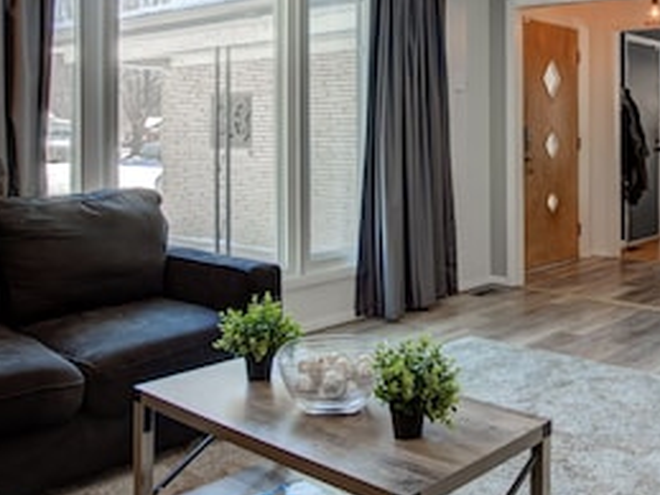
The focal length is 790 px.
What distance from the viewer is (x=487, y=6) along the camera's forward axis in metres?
5.63

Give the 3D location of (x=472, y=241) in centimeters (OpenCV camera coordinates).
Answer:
(105, -5, 571)

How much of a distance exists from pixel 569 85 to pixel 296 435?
5370mm

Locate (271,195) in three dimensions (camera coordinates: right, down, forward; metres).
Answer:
(-0.31, -0.31, 4.58)

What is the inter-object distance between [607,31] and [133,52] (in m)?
4.50

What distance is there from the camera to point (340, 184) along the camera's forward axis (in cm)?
488

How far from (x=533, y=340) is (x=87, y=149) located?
2.45m

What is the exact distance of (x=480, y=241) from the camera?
5773 millimetres

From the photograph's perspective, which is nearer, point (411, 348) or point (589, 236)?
point (411, 348)

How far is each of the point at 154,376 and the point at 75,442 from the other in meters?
0.29

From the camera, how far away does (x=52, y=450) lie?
8.90ft

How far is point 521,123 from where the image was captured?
18.4ft

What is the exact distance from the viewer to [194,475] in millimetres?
2836

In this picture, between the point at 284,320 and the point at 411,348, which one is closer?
the point at 411,348

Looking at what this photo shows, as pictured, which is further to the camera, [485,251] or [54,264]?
[485,251]

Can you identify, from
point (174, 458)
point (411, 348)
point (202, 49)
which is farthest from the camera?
point (202, 49)

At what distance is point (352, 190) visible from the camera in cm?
492

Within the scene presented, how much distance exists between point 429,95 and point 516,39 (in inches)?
40.8

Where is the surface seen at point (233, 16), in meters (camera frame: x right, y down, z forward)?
(-0.52, -1.27, 4.32)

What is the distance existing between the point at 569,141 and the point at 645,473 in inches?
174

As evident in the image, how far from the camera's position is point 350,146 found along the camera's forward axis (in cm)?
489

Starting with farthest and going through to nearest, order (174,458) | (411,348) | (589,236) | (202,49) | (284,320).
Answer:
(589,236) > (202,49) > (174,458) > (284,320) > (411,348)

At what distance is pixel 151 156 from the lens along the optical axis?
161 inches
